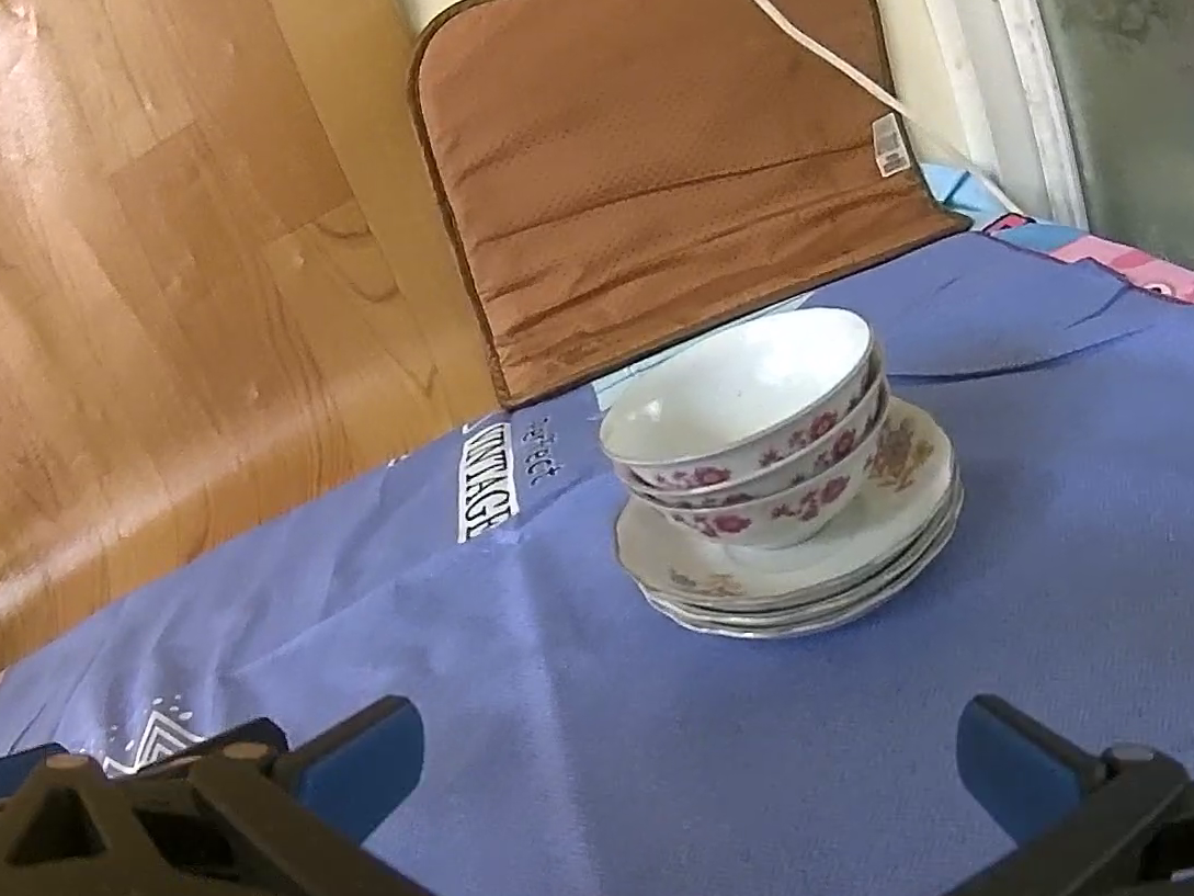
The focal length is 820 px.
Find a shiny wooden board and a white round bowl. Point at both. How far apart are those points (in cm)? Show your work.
Shiny wooden board: pixel (151, 287), depth ≈ 53.7 cm
White round bowl: pixel (766, 386), depth ≈ 27.1 cm
Gap in the image plane ≈ 47.4 cm
Depth gap = 53.7 − 27.1 = 26.6 cm
Straight-line distance = √(gap in the image plane² + depth gap²) = √(47.4² + 26.6²) = 54.4 cm
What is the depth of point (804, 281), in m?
0.541
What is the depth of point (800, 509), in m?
0.233
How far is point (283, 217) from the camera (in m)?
0.547
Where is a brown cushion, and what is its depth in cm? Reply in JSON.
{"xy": [645, 168], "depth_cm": 58.3}
